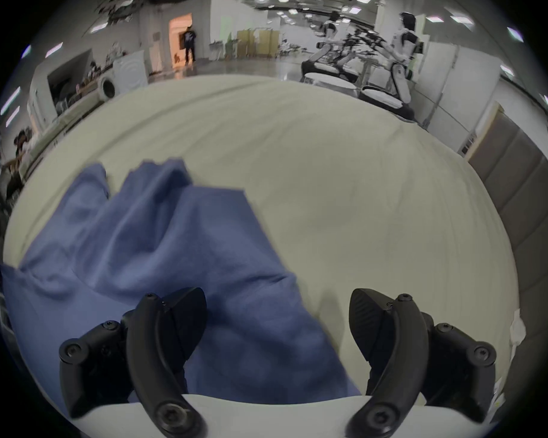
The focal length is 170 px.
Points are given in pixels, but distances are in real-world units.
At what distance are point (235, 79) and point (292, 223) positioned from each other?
61.6 centimetres

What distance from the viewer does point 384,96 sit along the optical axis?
130.2 cm

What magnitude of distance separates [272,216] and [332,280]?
0.073 m

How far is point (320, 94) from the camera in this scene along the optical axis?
408 millimetres

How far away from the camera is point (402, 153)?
0.848 ft

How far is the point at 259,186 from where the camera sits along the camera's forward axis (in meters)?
0.166

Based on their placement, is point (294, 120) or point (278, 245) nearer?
point (278, 245)

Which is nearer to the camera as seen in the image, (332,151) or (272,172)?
(272,172)

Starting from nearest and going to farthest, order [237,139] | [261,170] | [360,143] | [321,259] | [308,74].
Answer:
[321,259], [261,170], [237,139], [360,143], [308,74]

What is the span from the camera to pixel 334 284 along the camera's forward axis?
118 mm

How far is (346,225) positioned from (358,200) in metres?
0.040

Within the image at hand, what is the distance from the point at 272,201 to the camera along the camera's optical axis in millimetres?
157

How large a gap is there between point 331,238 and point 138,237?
163 millimetres

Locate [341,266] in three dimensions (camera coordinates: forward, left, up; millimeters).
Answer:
(126, -54, -39)

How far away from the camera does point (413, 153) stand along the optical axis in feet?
0.883

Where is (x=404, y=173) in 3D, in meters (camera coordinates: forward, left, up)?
(0.215, -0.210, 0.073)

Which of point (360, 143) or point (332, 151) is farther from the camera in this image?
point (360, 143)

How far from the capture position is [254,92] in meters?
0.358

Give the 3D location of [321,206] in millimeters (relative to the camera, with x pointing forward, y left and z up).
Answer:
(159, -46, 12)

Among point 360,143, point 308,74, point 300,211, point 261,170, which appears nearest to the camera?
point 300,211

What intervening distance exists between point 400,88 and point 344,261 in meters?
2.326

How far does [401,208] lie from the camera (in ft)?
0.557

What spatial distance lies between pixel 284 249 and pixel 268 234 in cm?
1.8
